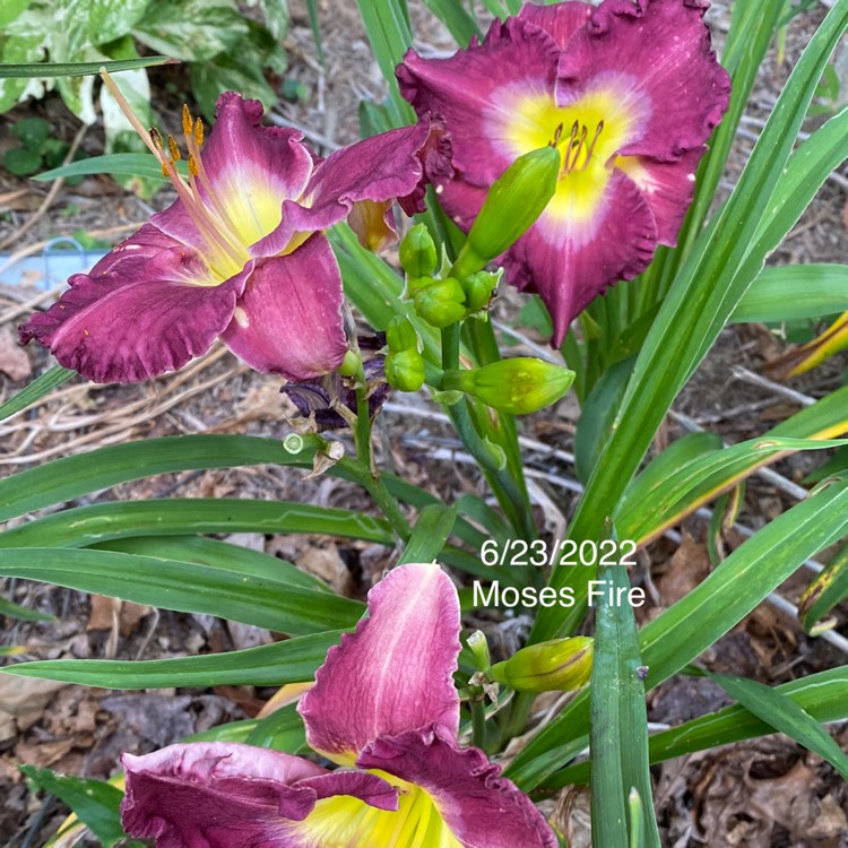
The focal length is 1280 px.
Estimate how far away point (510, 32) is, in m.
0.481
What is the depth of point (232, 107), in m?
0.460
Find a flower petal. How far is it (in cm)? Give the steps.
Location: (137, 312)
Edge pixels: (22, 342), (250, 271)
Size in the image = sqrt((250 - 22)**2 + (342 - 271)**2) = 239 px
True size ~ 7.5 cm
Distance = focal length * true size / size in the image = 1280 * 7.5 / 239 = 40.2 cm
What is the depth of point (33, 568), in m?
0.449
